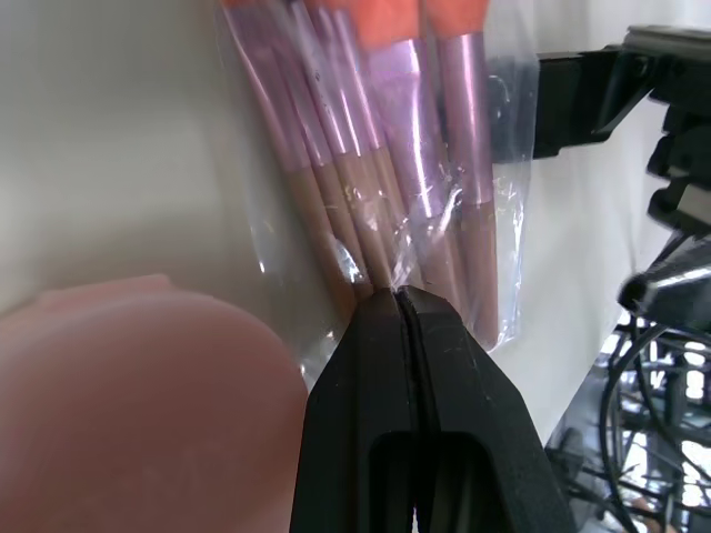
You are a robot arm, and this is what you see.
**Question:** Give me the range from the camera to the spot at pixel (461, 195). (Unit: m) A rough figure will do. Tell me briefly.
**Answer:** About 0.11 m.

**Question:** Can you tell how far the spot at pixel (317, 153) is from the camera in m? A rough figure will do. Answer in a sentence.
**Answer:** I'd estimate 0.08 m.

**Question:** Camera-wise, the spot at pixel (494, 270) or the spot at pixel (354, 89), which is closer? Tell me briefly.
**Answer:** Closer: the spot at pixel (354, 89)

**Question:** Give me the difference in range between the spot at pixel (567, 335) and the spot at pixel (46, 268), the first being farther. (Unit: m) A rough figure will do. Answer in a sentence.
**Answer:** It's 0.14 m farther away.

**Question:** How far away does the spot at pixel (203, 435) sit from the point where this was shot in m? A rough figure will do. Tell me briefly.
**Answer:** Close to 0.07 m.

